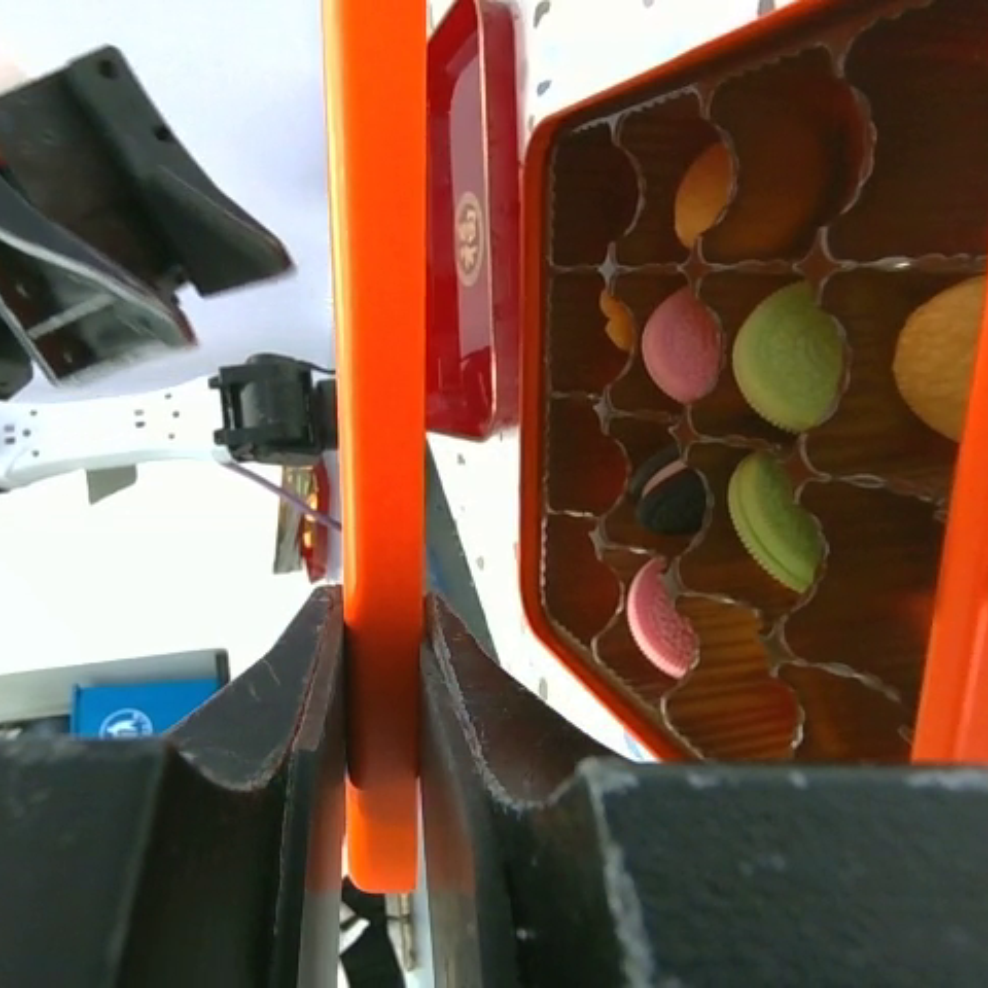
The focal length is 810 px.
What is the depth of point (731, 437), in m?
0.240
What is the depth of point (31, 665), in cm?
262.8
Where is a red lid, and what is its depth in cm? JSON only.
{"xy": [488, 262], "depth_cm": 43.2}
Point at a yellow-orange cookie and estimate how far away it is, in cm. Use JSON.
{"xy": [937, 340], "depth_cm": 19.3}
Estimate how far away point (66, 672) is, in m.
2.660
